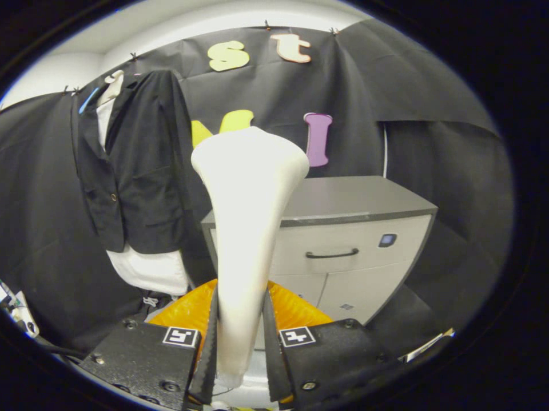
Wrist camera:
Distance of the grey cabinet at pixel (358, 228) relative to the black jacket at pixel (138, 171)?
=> 54.2 cm
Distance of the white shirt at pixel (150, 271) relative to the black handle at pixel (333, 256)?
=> 51.0 cm
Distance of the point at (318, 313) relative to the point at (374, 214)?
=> 32.1 cm
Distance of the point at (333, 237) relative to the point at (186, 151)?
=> 41.8 cm
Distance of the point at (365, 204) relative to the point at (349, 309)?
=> 39.8 cm
